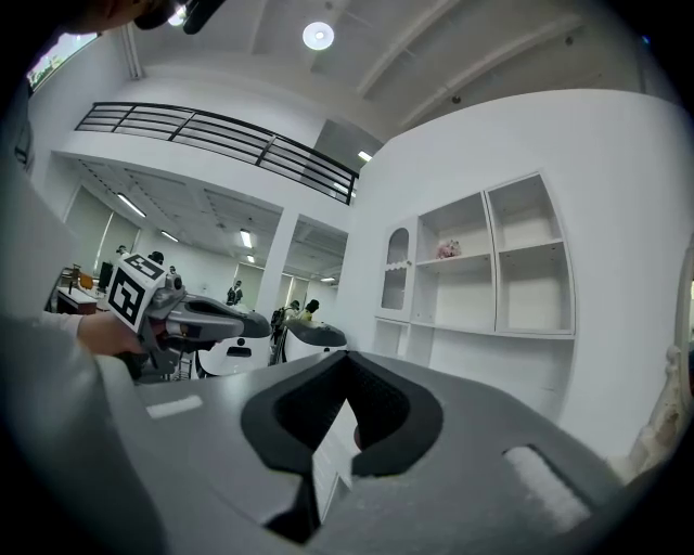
<question>What's the camera's distance to the cabinet door? No need to be exact.</question>
<answer>1.0m</answer>
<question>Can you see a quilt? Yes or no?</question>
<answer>no</answer>
